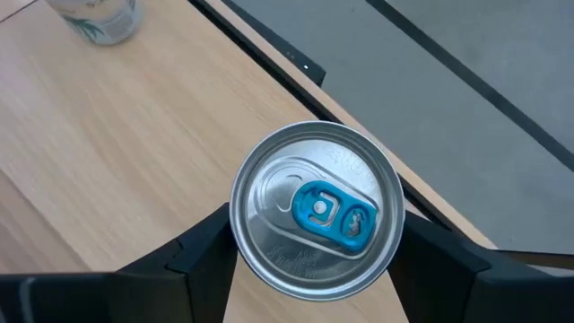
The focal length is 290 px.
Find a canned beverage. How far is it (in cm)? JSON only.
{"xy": [317, 209], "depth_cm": 8.8}
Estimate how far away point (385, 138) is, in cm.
120.3
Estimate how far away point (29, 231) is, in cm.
22.5
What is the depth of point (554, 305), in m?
0.044
